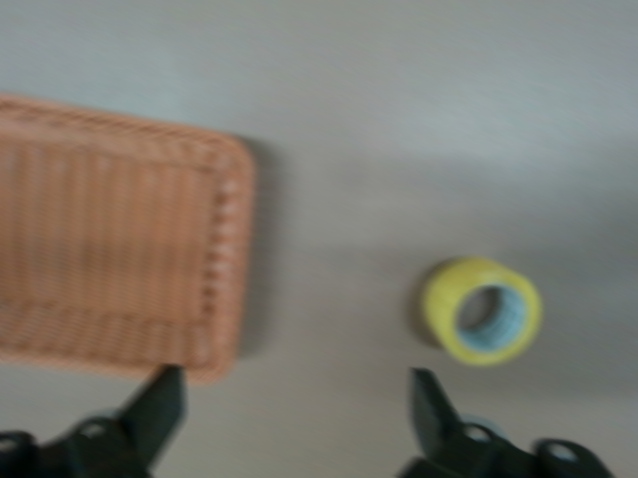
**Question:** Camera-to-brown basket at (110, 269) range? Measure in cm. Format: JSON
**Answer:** {"estimate_cm": 40.6}

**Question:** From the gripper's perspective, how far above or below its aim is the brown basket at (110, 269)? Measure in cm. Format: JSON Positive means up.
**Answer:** {"up_cm": 1.3}

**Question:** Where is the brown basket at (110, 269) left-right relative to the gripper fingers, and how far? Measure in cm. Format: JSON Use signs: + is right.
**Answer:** {"right_cm": -21.3}

